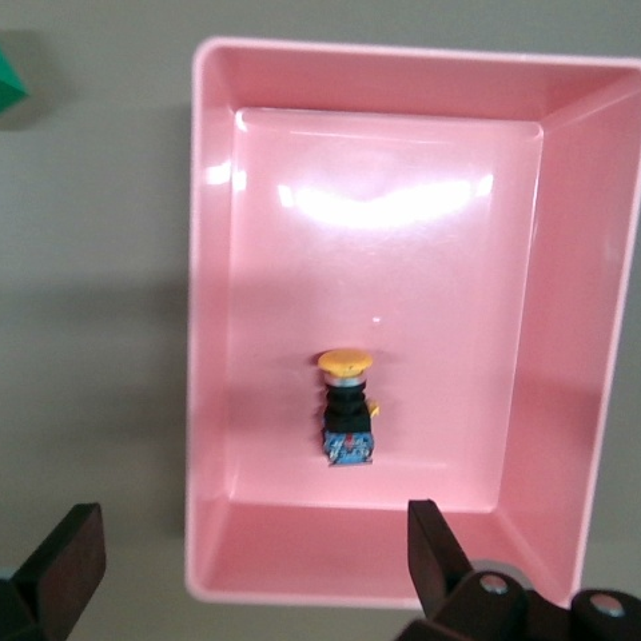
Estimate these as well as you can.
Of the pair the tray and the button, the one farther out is the button.
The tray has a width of 23.6cm.
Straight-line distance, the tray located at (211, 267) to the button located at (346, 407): 13.8cm.
